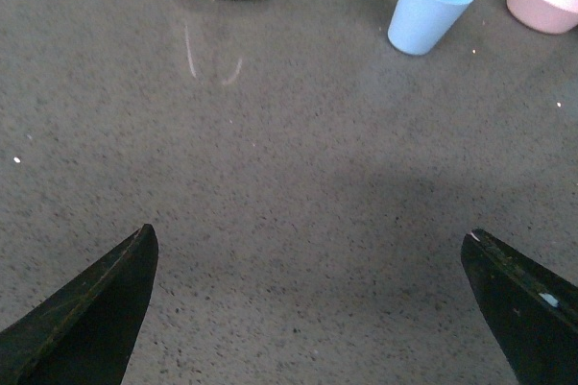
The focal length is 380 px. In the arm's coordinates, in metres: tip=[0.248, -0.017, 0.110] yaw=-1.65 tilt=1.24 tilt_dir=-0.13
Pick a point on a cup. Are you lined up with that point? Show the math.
Cup: at (438, 1)
Spot straight below the gripper: (232, 380)
Gap right in the image ~ 0.178 m
Gap up in the image ~ 0.337 m
Image right, in the arm's axes = (cos(yaw), sin(yaw)) = (cos(-1.65), sin(-1.65)) = (-0.079, -0.997)
Image up, in the arm's axes = (-sin(yaw), cos(yaw)) = (0.997, -0.079)
Move = gap right * image right + gap up * image up = 0.178 * (-0.079, -0.997) + 0.337 * (0.997, -0.079) = (0.322, -0.204) m
Target = tip + move = (0.248, -0.017) + (0.322, -0.204) = (0.570, -0.221) m
Length of the move = sqrt(0.322**2 + (-0.204)**2) = 0.381 m
Lined up (within 0.02 m)? 0.381 >= 0.02, so no
